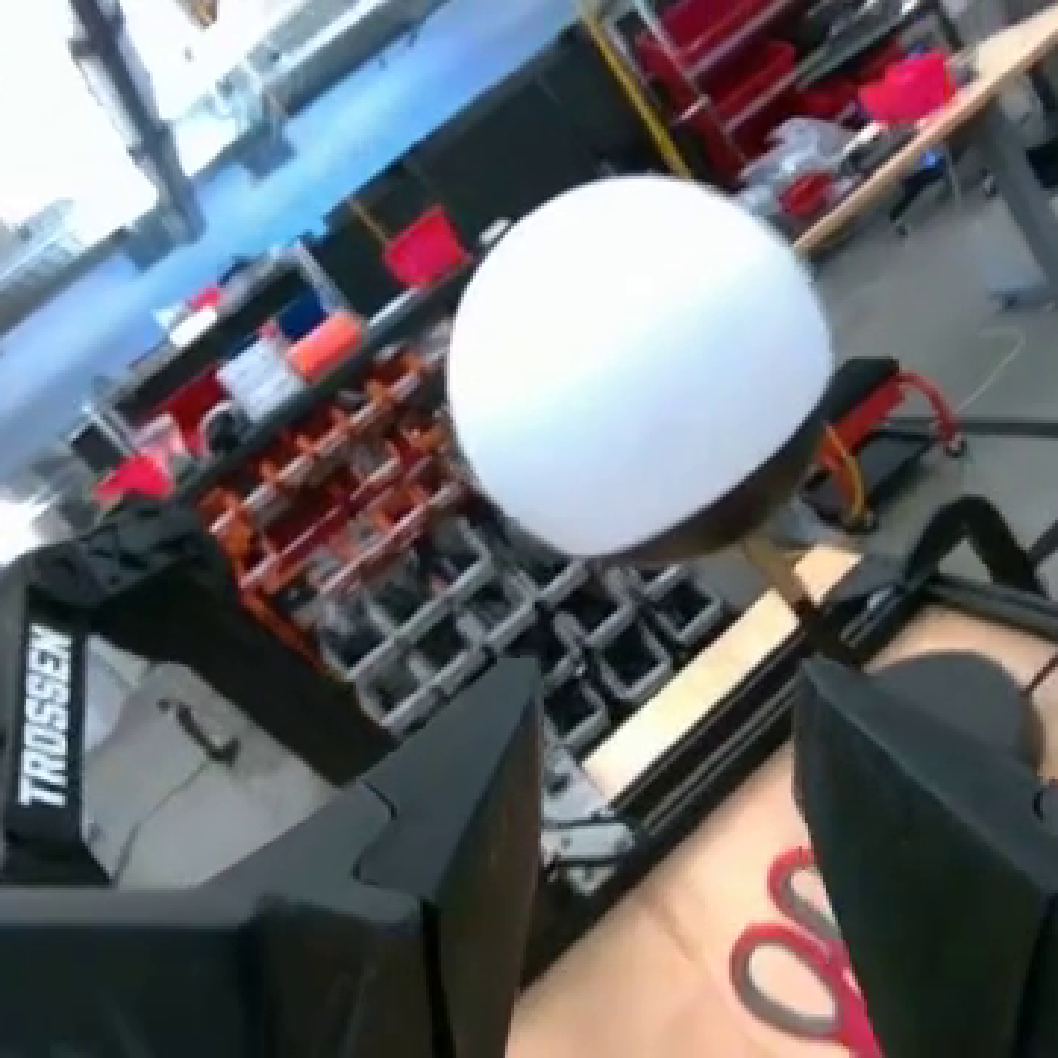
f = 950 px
If the red-handled scissors were picked up and set down at the white globe, it would have traveled across the image to the left.
the on-screen vertical direction for getting the red-handled scissors to the white globe is up
